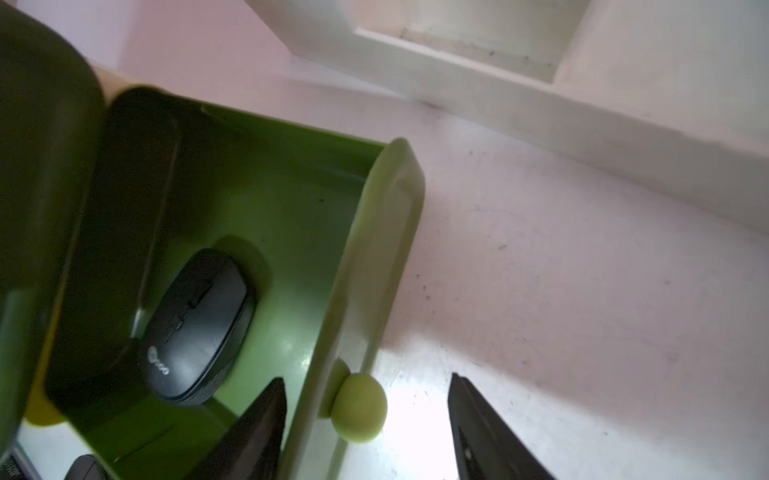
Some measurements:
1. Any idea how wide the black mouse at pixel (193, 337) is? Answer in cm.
about 6 centimeters
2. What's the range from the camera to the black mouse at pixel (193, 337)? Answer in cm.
about 17 centimeters
